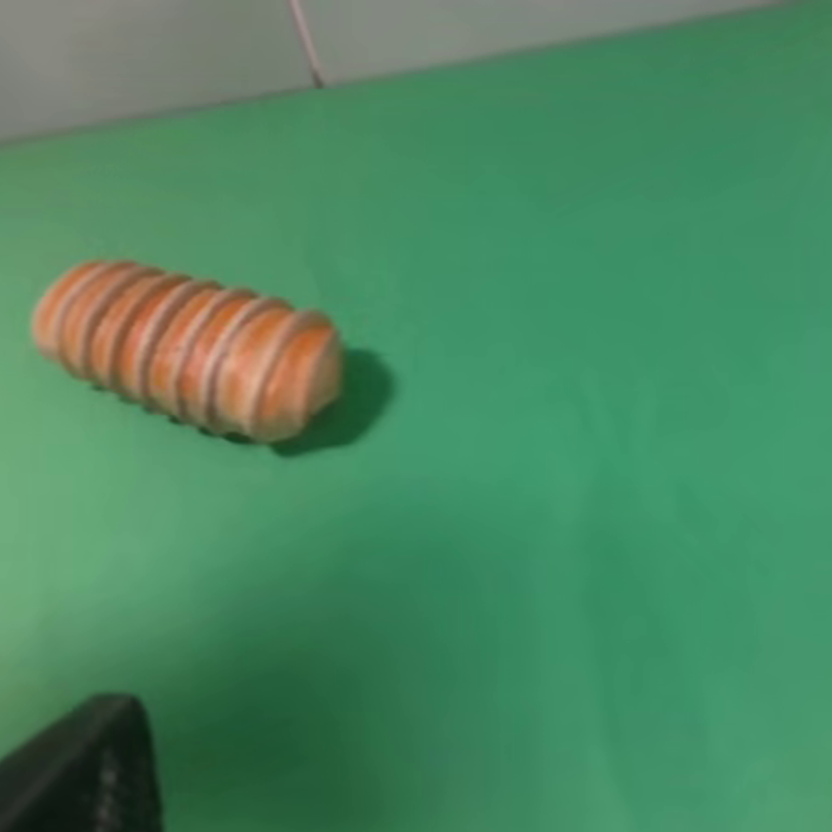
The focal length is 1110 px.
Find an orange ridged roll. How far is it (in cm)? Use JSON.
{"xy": [186, 351], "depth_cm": 44.8}
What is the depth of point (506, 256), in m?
0.53
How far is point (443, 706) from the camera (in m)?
0.38
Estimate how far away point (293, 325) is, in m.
0.45
